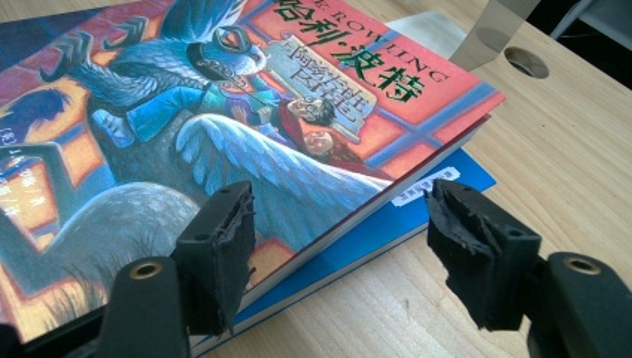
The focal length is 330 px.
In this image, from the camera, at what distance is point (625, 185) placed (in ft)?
0.832

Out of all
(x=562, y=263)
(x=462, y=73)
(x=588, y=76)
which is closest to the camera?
(x=562, y=263)

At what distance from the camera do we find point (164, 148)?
12.5cm

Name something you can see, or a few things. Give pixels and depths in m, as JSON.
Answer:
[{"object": "red cover", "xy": [222, 126], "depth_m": 0.136}]

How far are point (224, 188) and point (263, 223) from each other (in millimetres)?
25

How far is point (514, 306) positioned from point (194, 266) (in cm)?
6.9

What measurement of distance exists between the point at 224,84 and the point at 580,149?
0.941 ft

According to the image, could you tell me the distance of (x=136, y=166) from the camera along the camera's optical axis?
11.9 cm

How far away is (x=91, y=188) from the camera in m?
0.111

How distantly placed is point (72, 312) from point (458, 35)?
14.39 inches

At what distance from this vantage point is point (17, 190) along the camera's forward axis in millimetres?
105

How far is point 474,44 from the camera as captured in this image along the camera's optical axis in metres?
0.250

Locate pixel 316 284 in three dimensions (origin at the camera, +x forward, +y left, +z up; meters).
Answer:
(0.134, -0.001, -0.043)

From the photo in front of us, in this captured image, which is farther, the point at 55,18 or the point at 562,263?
the point at 55,18

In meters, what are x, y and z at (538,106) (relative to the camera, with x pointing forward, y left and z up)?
(0.289, -0.200, 0.065)

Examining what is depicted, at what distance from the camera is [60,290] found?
3.61 inches

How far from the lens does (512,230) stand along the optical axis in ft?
0.225

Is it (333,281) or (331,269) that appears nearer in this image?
(331,269)
